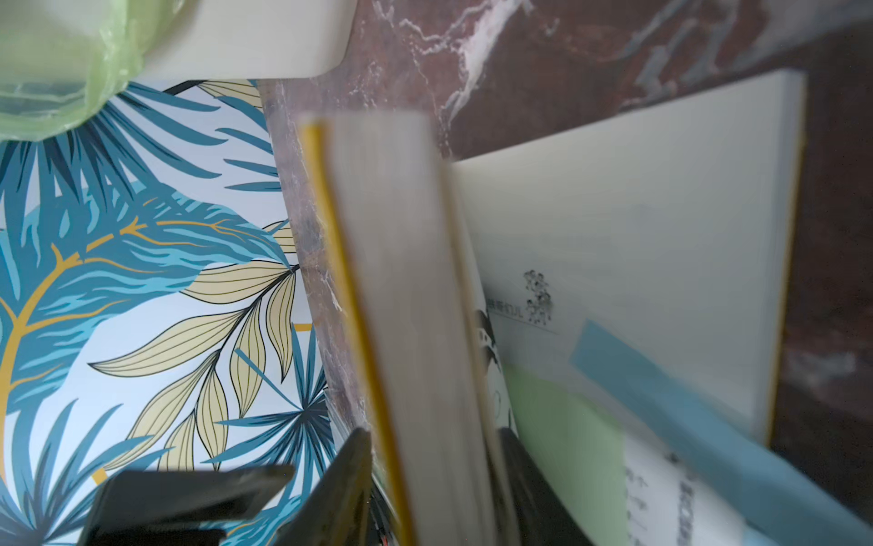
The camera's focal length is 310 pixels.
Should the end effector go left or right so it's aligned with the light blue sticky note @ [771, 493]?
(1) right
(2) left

1

